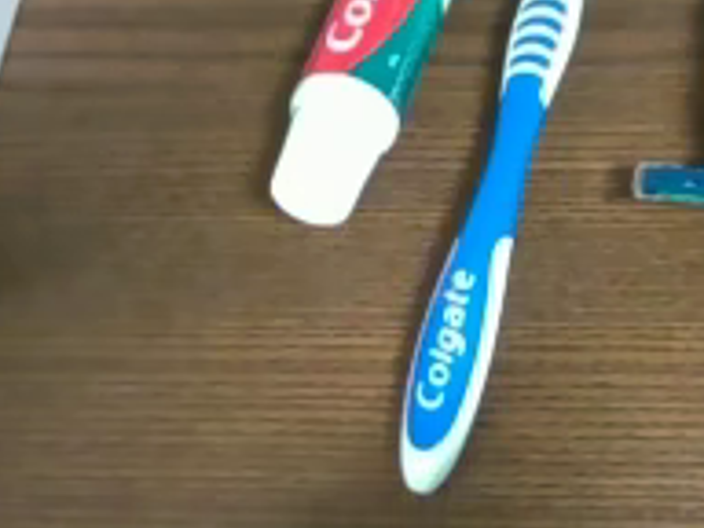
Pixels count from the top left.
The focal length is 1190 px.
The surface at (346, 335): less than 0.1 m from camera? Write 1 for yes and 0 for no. 0
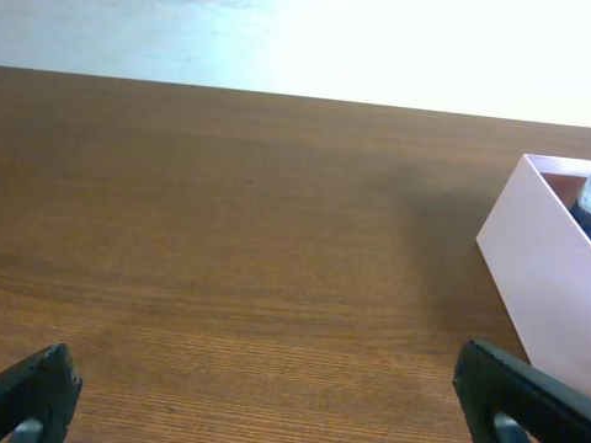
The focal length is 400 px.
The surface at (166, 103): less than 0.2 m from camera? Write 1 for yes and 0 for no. 0
